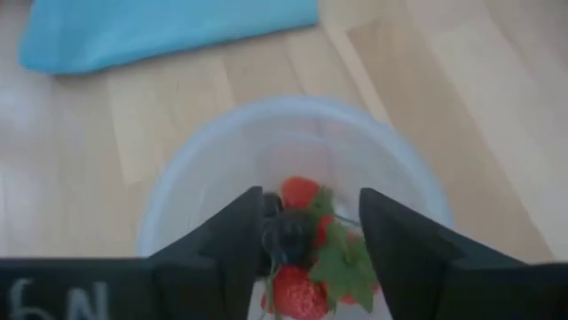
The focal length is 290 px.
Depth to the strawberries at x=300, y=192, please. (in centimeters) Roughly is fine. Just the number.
16
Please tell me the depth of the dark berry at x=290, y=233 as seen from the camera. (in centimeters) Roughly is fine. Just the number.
14
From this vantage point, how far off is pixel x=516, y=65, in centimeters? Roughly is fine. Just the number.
18
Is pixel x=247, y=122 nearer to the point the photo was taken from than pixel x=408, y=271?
no
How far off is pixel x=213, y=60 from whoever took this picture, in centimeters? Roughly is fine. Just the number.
20
